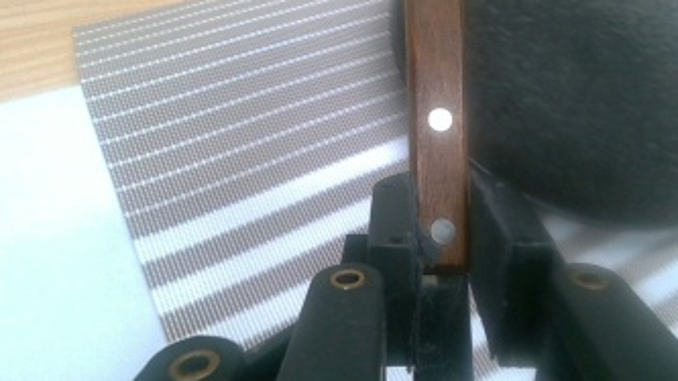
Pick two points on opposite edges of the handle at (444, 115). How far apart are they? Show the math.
Physical size ≈ 1.3 cm
Edges: (409, 116), (466, 115)
Size in pixels = √((466 − 409)² + (116 − 115)²) = 57 px
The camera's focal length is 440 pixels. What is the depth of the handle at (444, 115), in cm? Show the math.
Distance = focal length × physical size / size in pixels = 440 × 1.3 / 57 = 10.0 cm
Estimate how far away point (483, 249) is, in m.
0.086
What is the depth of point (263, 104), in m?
0.217
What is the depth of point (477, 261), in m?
0.090
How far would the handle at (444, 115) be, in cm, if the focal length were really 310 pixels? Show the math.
Distance = focal length × physical size / size in pixels = 310 × 1.3 / 57 = 7.1 cm
